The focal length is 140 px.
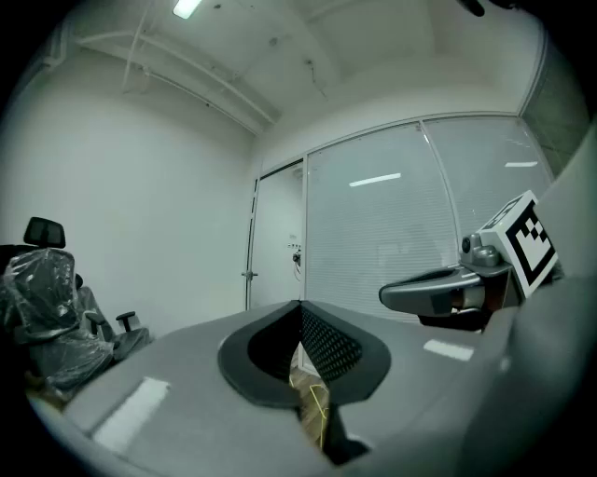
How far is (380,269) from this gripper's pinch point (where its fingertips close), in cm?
98.2

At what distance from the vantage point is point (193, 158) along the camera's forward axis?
1.31 m

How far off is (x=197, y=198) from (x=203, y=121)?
44.24 inches

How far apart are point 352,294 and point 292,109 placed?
8.064ft

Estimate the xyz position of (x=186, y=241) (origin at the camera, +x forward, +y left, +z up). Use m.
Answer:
(1.247, 1.180, -0.054)

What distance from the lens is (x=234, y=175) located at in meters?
1.78

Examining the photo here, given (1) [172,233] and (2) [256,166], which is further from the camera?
(2) [256,166]

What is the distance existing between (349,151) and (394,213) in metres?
0.69

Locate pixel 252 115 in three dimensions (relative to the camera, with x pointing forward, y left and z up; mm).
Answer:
(1696, 705, 1842)

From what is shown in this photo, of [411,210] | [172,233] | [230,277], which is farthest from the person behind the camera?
[230,277]

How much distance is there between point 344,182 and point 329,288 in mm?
891

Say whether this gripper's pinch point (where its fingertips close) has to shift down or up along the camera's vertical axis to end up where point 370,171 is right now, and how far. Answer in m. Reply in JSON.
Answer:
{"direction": "up", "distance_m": 0.574}

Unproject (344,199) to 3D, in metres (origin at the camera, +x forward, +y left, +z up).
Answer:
(1.099, -0.375, 0.302)

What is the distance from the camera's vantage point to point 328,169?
1214 millimetres

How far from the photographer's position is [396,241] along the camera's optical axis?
854mm

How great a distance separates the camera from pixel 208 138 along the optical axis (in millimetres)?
1439

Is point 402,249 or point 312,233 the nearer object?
point 402,249

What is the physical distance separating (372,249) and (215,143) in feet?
7.26

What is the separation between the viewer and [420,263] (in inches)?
29.61

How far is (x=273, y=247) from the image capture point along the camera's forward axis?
4.922ft

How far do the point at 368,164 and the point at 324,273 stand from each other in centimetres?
97.5

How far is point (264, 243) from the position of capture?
1.59 metres

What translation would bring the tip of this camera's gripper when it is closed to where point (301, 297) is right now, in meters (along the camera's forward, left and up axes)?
(1.075, -0.019, -0.488)

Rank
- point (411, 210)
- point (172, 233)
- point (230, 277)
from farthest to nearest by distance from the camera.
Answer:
point (230, 277) → point (172, 233) → point (411, 210)

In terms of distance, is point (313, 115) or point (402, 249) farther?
point (313, 115)

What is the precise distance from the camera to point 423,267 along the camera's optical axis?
2.422ft

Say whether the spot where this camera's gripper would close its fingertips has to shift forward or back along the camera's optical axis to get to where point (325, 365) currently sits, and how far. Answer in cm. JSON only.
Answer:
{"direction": "back", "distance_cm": 4.8}
